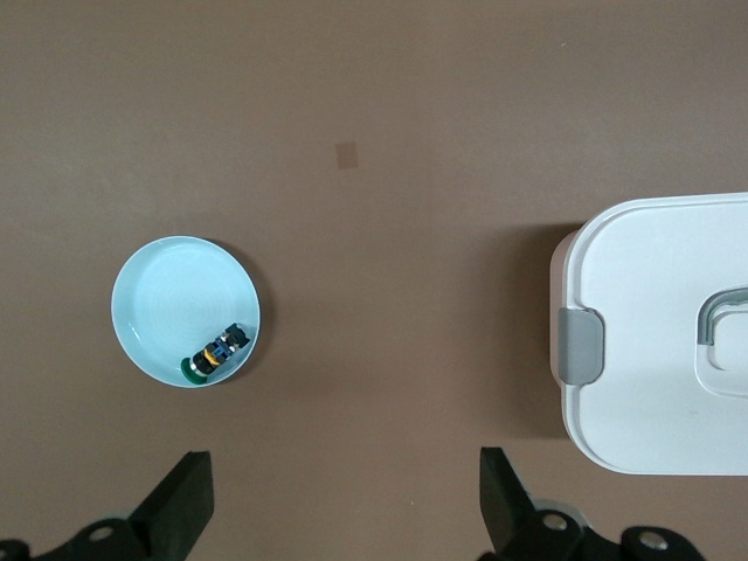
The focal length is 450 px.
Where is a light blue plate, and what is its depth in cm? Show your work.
Location: (180, 291)
Edges: (130, 257), (239, 366)
Span in pixels = √((239 − 130)² + (366 − 257)²) = 154 px
True span ≈ 18.6 cm
Depth = focal length × true span ÷ span in pixels = 450 × 18.6 ÷ 154 = 54.4 cm
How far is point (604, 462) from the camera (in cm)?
38.7
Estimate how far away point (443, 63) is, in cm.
49.8
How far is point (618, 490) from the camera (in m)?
0.543
